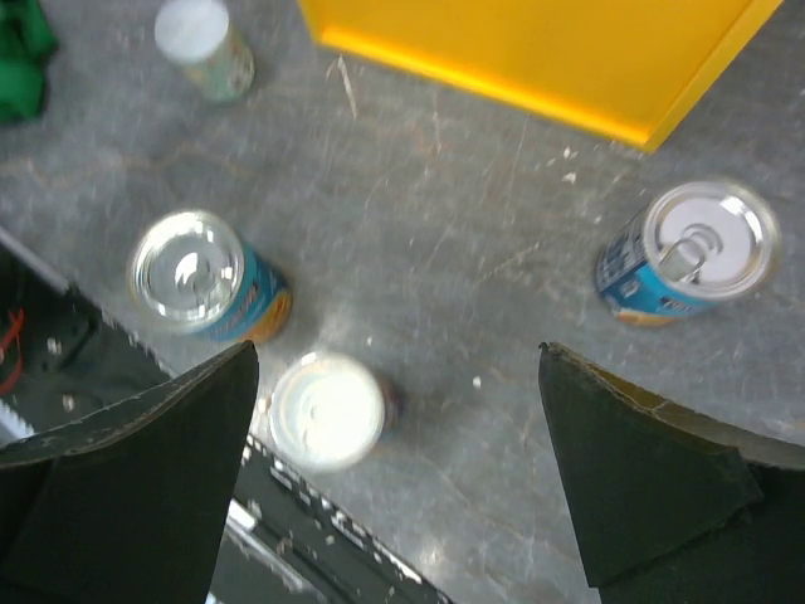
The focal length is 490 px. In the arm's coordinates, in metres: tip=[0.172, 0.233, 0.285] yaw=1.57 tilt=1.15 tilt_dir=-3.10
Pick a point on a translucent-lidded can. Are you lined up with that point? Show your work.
Translucent-lidded can: at (331, 412)
Where the gripper would land, going straight down: (430, 408)
Error right in the picture ≈ -0.051 m
Error up in the picture ≈ -0.009 m
Picture right, in the arm's axes = (cos(yaw), sin(yaw)) = (cos(1.57), sin(1.57)) = (0.001, 1.000)
Picture up, in the arm's axes = (-sin(yaw), cos(yaw)) = (-1.000, 0.001)
Move = error right × picture right + error up × picture up = -0.051 × (0.001, 1.000) + (-0.009) × (-1.000, 0.001) = (0.009, -0.051) m
Goal = tip + move = (0.172, 0.233) + (0.009, -0.051) = (0.181, 0.182) m
Distance to move = √(0.009² + (-0.051)²) = 0.052 m
Lined up (within 0.02 m)? 0.052 ≥ 0.02, so no
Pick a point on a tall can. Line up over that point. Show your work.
Tall can: at (702, 246)
Where the gripper would land, going straight down: (430, 408)
Error right in the picture ≈ 0.181 m
Error up in the picture ≈ 0.094 m
Picture right, in the arm's axes = (cos(yaw), sin(yaw)) = (cos(1.57), sin(1.57)) = (0.001, 1.000)
Picture up, in the arm's axes = (-sin(yaw), cos(yaw)) = (-1.000, 0.001)
Move = error right × picture right + error up × picture up = 0.181 × (0.001, 1.000) + 0.094 × (-1.000, 0.001) = (-0.094, 0.181) m
Goal = tip + move = (0.172, 0.233) + (-0.094, 0.181) = (0.078, 0.414) m
Distance to move = √((-0.094)² + 0.181²) = 0.204 m
Lined up already (within 0.02 m)? 0.204 ≥ 0.02, so no
